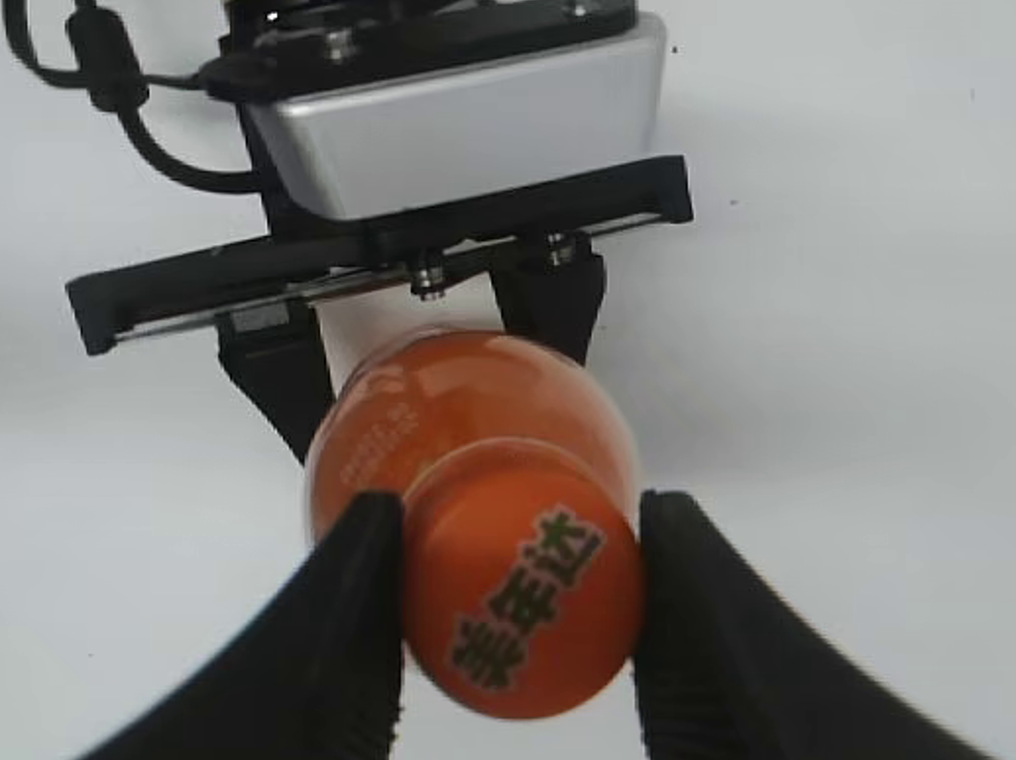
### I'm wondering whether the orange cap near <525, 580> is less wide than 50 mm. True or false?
True

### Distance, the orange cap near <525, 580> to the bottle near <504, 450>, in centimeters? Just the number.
1.6

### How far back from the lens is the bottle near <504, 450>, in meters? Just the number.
0.114

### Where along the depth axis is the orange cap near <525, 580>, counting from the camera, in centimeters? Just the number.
10.5

